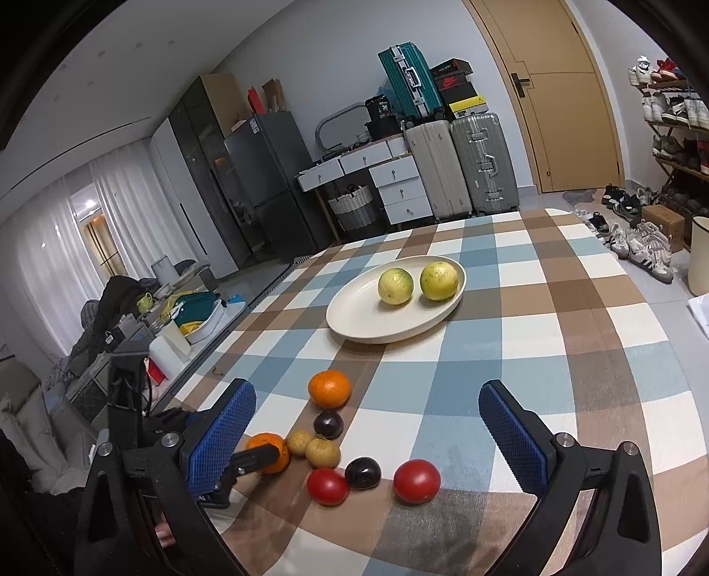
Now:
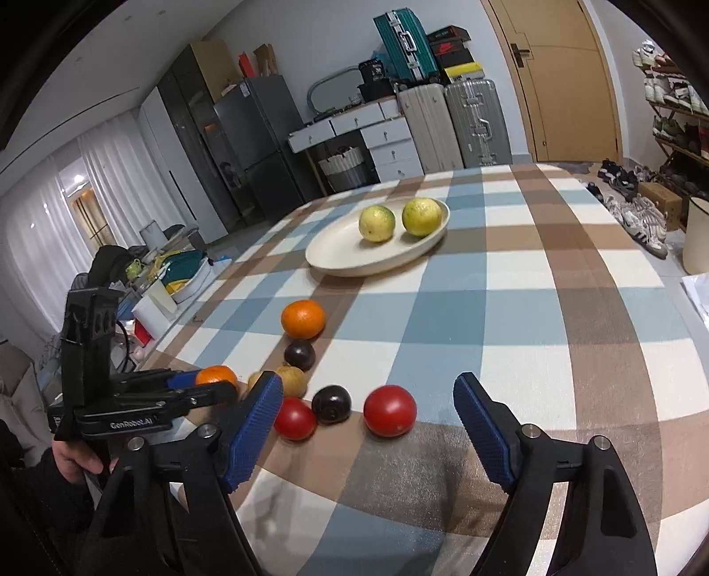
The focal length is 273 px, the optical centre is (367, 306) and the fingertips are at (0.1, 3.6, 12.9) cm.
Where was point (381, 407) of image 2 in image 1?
[409, 480]
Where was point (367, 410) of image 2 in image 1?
[397, 481]
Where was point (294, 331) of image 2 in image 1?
[322, 402]
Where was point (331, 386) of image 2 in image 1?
[362, 458]
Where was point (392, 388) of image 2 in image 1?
[419, 462]
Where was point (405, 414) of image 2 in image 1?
[430, 486]
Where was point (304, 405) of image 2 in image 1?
[337, 474]
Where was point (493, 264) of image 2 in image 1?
[508, 330]
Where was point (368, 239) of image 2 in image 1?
[387, 302]
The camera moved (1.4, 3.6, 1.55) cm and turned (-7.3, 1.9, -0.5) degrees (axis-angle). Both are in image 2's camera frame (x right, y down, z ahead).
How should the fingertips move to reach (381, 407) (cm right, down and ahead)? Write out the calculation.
Same point in image 1: (409, 480)
Lens distortion: too large to triangulate
Depth by eye ≈ 14.5 cm
Right of the camera ≈ 0.8 cm
Down from the camera ≈ 5.6 cm
Offset = (right, down, depth) - fingertips = (0.8, 5.6, 14.5) - (0.1, 3.6, 12.9) = (0.7, 2.0, 1.6) cm
Between the fingers? no
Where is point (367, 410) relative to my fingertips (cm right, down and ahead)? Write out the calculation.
Same point in image 1: (397, 481)
Lens distortion: too large to triangulate
Depth by eye ≈ 15.0 cm
Right of the camera ≈ 0.0 cm
Down from the camera ≈ 6.0 cm
Offset = (right, down, depth) - fingertips = (0.0, 6.0, 15.0) - (0.1, 3.6, 12.9) = (-0.1, 2.4, 2.1) cm
Between the fingers? no
